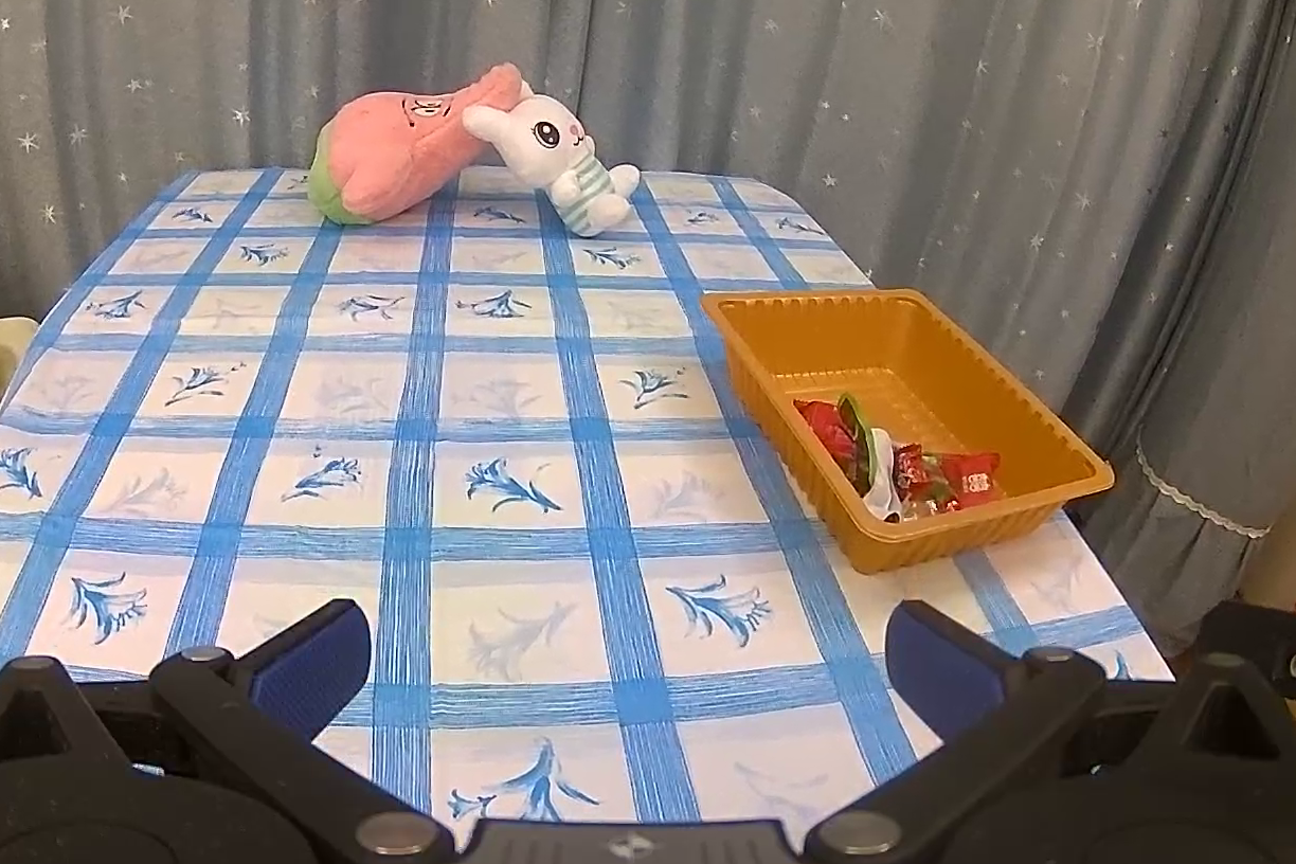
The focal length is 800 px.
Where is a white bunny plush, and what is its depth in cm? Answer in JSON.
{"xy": [541, 139], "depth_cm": 73.4}
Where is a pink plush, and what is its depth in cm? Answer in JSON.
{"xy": [388, 153], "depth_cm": 71.7}
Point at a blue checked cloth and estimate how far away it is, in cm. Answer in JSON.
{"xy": [477, 420], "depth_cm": 54.2}
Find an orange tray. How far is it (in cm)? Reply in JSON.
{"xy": [929, 382], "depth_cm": 62.2}
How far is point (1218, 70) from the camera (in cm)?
102.1
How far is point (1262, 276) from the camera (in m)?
0.977
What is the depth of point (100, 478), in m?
0.437
